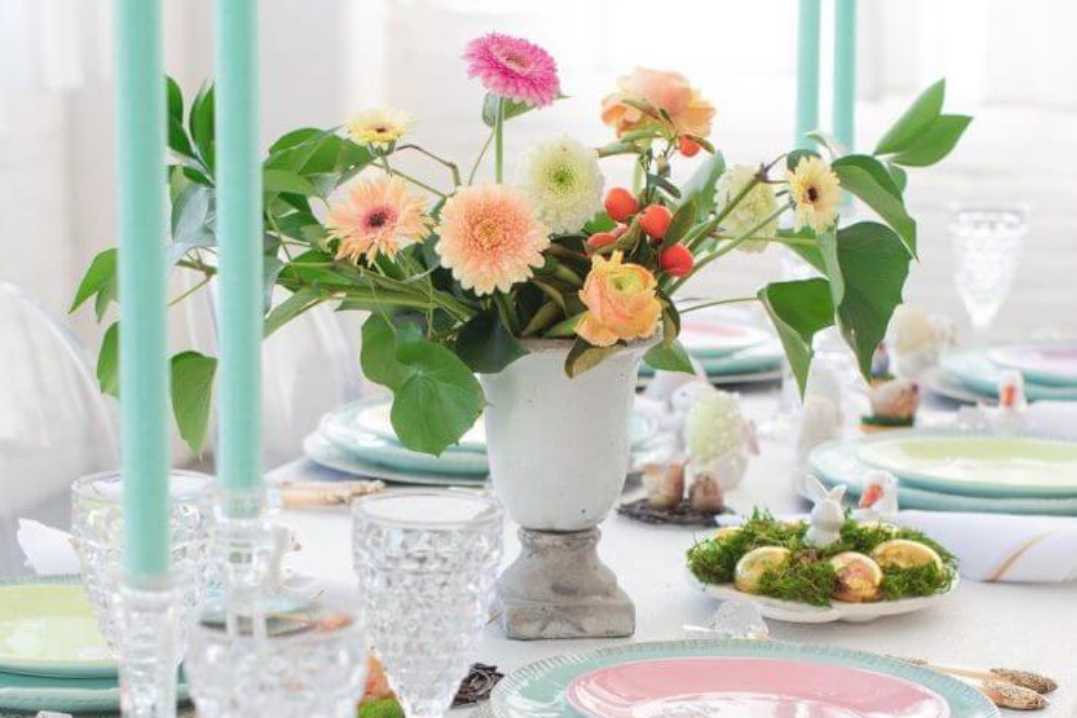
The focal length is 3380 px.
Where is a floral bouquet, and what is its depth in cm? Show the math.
Pixel: (540, 237)
Opposite edges: (85, 275), (906, 212)
Apparent size = sqrt((906 - 85)^2 + (275 - 212)^2) = 823 px
Real size: about 49.3 cm
Distance = focal length * real size / apparent size = 3380 * 49.3 / 823 = 202.5 cm
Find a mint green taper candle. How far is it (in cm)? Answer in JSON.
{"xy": [141, 249], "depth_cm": 148.2}
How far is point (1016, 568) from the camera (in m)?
2.28
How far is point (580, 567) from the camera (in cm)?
210.7
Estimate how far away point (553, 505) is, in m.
2.08
